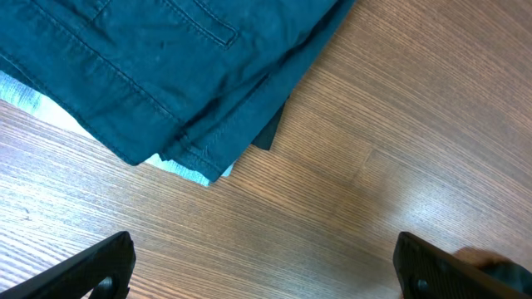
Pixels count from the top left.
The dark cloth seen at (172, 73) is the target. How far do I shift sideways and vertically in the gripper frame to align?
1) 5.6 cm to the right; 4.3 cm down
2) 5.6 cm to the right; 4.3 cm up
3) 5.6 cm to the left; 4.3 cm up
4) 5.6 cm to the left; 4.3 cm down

3)

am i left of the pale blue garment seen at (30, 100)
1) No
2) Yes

1)

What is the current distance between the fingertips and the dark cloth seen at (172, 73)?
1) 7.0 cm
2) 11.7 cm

2)

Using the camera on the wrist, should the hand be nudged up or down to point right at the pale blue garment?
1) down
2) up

2)

